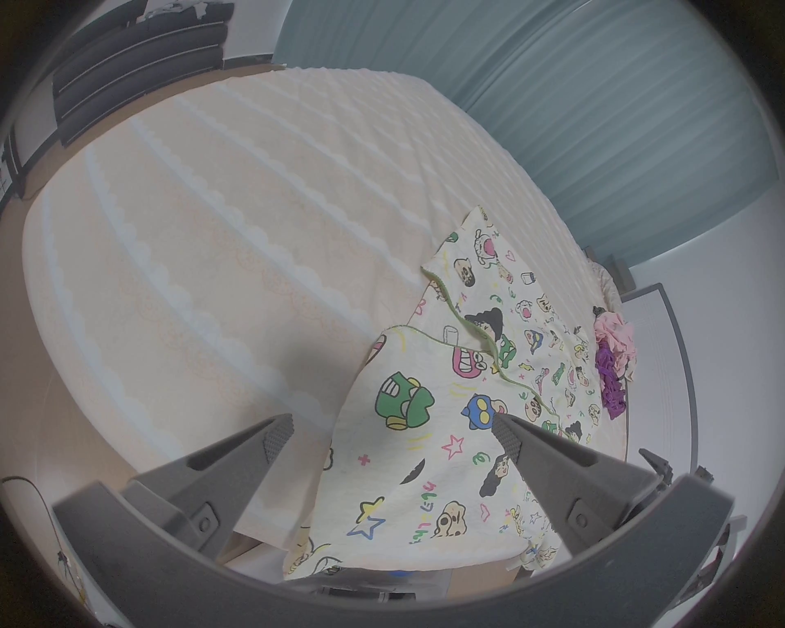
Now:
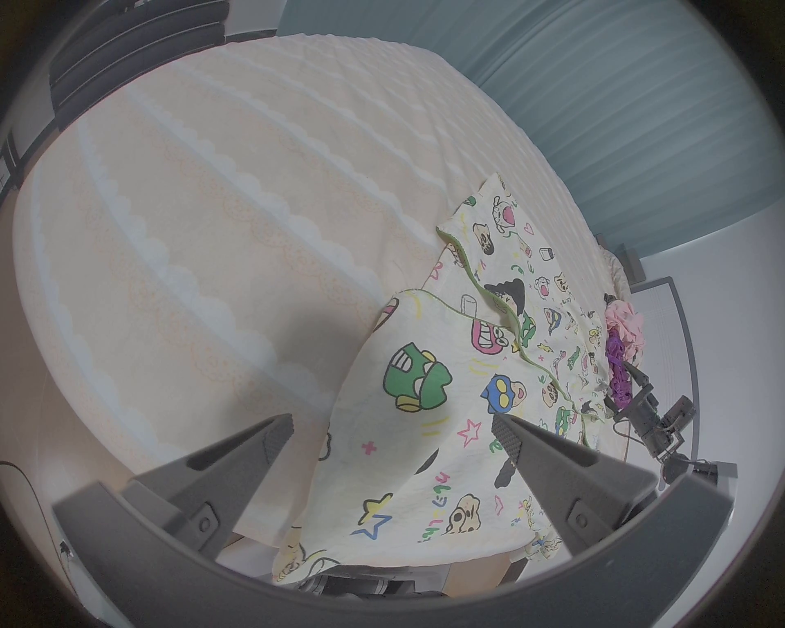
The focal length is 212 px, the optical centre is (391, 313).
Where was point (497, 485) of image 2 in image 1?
[482, 494]
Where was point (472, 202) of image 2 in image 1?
[455, 239]
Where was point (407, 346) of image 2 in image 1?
[395, 375]
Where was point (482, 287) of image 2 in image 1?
[463, 318]
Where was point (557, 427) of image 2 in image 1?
hidden
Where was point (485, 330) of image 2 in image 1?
[465, 356]
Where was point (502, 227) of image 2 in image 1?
[483, 258]
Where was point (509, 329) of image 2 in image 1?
[489, 353]
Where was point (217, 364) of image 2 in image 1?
[239, 394]
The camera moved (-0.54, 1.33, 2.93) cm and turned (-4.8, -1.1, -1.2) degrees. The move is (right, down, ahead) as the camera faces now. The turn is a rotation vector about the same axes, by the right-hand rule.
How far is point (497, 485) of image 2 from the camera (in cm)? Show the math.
In image 1: (482, 494)
Lens distortion: too large to triangulate
Depth ≈ 15.5 cm
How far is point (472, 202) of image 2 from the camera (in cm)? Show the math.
In image 1: (455, 239)
Lens distortion: too large to triangulate
Depth ≈ 23.0 cm
